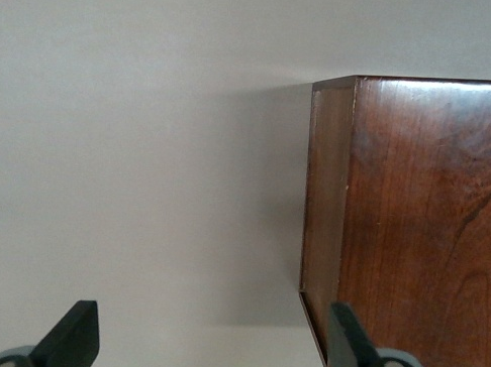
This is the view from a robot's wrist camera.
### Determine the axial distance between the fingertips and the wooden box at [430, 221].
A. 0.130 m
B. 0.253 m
B

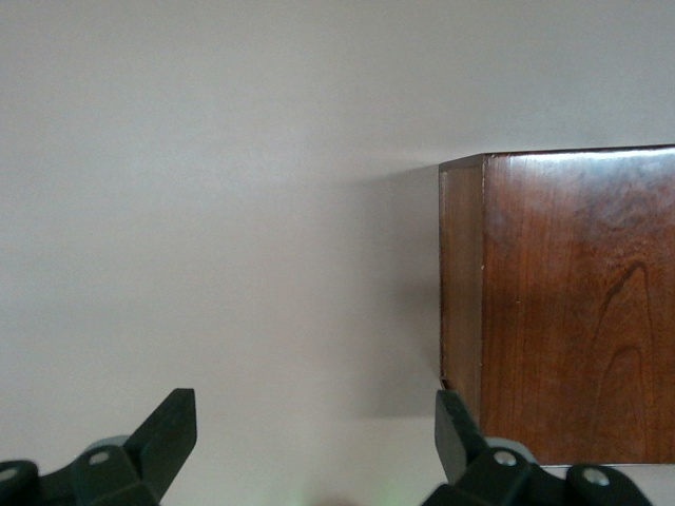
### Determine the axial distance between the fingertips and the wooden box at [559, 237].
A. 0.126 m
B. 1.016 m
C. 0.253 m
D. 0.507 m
C

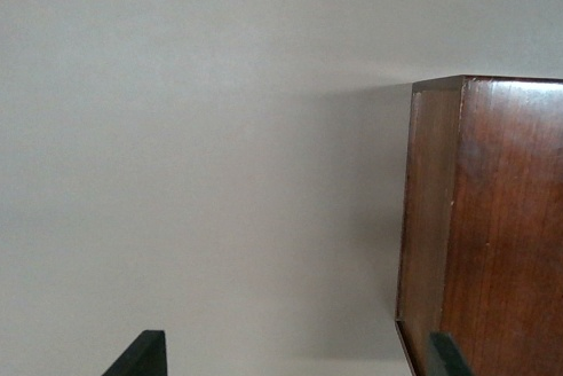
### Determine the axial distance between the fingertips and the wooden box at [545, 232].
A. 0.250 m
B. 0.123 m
A

